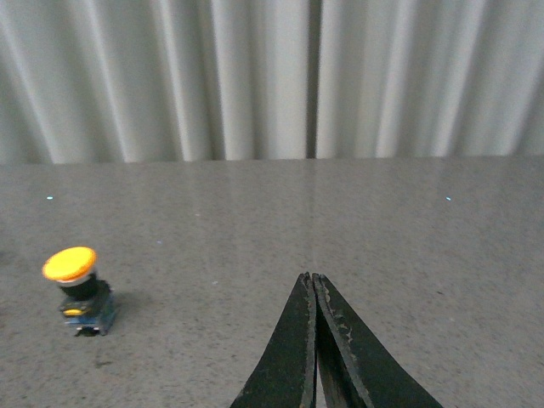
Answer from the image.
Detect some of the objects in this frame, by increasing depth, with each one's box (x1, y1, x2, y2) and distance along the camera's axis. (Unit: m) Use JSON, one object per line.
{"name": "yellow round lid", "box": [42, 246, 97, 281], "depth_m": 0.274}
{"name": "small toy figure", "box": [42, 246, 116, 336], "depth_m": 0.285}
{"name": "white curtain", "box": [0, 0, 544, 163], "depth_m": 0.622}

